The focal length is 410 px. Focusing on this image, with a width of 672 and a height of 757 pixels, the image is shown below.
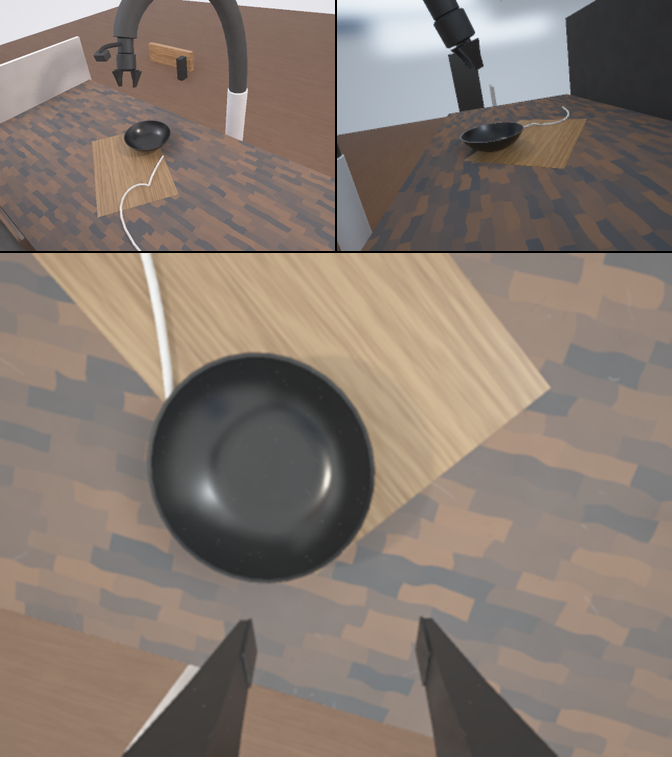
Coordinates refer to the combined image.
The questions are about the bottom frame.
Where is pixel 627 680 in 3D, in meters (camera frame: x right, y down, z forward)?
(0.256, 0.154, 0.361)

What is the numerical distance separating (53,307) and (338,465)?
26.8 cm

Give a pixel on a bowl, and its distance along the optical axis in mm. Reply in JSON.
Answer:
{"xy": [260, 467], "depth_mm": 344}

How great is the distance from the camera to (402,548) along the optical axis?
35.3 centimetres

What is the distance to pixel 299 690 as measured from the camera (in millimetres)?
389

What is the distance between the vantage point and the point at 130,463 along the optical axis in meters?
0.358

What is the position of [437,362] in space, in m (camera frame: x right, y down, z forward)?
(0.079, -0.111, 0.320)

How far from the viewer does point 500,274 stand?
30.5cm

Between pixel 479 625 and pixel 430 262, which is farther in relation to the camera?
pixel 479 625

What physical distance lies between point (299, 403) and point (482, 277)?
0.166m

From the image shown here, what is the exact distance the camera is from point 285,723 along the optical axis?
1.212m

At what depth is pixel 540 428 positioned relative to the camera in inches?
12.77

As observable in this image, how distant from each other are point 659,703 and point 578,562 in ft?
0.506

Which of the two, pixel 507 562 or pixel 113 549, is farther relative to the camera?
pixel 113 549

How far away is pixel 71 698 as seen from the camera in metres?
1.256

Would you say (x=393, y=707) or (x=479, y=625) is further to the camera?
(x=393, y=707)

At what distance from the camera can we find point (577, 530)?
33.8 cm

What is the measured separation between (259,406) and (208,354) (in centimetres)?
6.0
